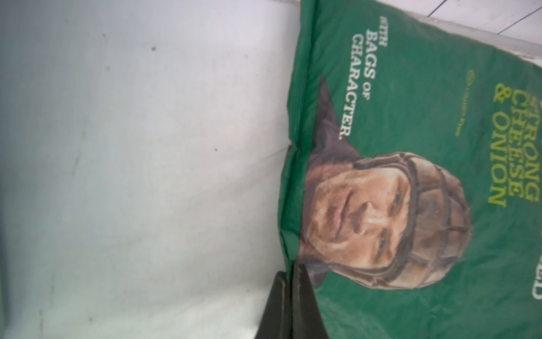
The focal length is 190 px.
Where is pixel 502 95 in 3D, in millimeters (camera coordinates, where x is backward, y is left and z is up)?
(-113, -135, 42)

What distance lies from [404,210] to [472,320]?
0.09m

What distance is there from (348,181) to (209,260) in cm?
8.0

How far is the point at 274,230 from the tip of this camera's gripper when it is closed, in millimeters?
21

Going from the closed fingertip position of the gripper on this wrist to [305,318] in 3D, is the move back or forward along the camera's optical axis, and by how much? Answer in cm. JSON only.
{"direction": "back", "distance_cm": 3.3}

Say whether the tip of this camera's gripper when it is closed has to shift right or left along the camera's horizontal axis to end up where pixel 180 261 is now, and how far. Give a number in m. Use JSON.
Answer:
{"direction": "left", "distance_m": 0.047}

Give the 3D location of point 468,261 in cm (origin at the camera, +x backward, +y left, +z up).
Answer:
(-11.8, -11.9, -5.4)

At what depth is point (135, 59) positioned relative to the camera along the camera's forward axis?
0.288ft

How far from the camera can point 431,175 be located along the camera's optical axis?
0.358 ft

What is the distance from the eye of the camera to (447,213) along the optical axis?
4.43 inches

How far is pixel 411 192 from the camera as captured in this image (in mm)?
106

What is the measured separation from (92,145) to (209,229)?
0.06 m

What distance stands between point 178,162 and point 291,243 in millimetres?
66

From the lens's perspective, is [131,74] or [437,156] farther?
[437,156]

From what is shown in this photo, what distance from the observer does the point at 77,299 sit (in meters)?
0.08

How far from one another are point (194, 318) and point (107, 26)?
13.4 centimetres

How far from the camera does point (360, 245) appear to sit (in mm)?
101

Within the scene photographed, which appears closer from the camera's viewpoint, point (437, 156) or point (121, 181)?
point (121, 181)

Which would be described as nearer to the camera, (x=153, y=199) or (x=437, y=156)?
(x=153, y=199)

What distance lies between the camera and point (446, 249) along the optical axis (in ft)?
0.37

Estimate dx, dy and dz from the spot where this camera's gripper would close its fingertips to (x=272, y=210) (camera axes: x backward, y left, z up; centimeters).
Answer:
(-0.6, 0.3, 3.0)

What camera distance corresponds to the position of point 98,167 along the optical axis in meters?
0.08

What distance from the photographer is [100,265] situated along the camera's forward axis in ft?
0.28

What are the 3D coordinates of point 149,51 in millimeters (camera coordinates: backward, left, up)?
(-89, 60, 52)

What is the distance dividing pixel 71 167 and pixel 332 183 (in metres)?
0.12
